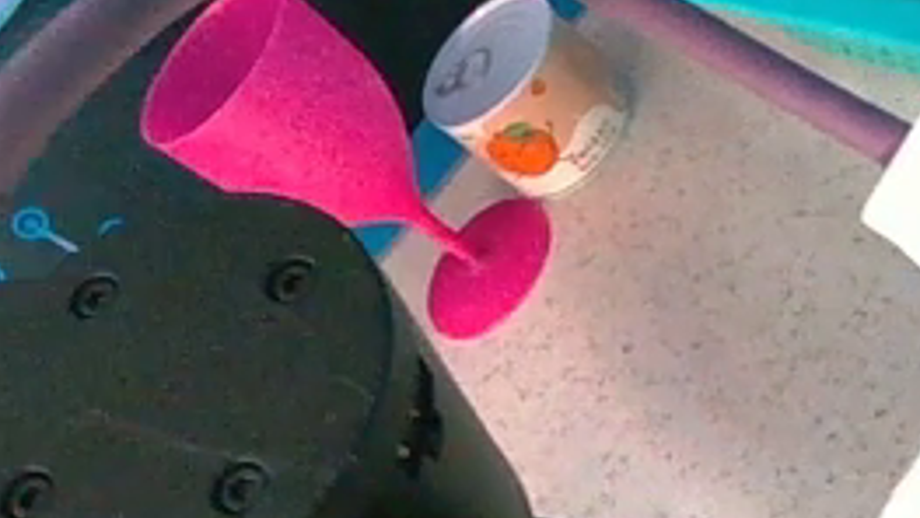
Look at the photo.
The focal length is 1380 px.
[INFO] the small printed can grip opening: 4 inches.
[INFO] range to the small printed can: 23 inches.
[INFO] depth of the pink goblet: 20 inches.
